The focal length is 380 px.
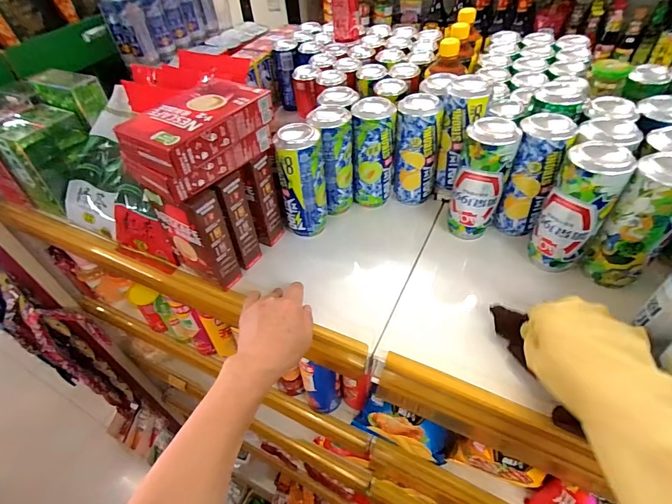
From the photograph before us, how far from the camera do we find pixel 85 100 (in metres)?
0.616

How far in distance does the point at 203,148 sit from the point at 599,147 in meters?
0.431

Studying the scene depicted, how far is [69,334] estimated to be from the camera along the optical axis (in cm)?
93.7

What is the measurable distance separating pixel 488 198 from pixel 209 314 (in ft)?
1.580

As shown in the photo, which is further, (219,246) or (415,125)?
(415,125)

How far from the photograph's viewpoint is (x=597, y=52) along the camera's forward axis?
1.365 meters

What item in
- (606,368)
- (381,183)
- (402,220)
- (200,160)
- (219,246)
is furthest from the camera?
(402,220)

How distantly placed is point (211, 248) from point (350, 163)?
24.5 centimetres

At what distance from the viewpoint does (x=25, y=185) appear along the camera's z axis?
2.085ft

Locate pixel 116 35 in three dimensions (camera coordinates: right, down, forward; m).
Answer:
(-0.468, -0.462, 0.779)

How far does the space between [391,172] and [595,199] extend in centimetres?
28.4

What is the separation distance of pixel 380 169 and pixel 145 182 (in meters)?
0.333

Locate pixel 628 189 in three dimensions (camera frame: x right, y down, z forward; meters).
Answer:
(0.316, -0.068, 0.428)

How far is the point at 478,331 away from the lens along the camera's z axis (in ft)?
1.531

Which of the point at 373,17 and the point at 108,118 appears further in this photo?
the point at 373,17

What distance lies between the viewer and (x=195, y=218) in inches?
17.35

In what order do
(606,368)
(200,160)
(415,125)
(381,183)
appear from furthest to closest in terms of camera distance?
(381,183) → (415,125) → (200,160) → (606,368)

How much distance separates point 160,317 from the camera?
773mm

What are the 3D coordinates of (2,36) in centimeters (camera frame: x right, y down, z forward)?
(-64.0, -41.3, 69.1)

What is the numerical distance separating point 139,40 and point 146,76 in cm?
17.3

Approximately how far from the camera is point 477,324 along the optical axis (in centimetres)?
47.4

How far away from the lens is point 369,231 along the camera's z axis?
674 millimetres

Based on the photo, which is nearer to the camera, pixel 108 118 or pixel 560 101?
pixel 560 101
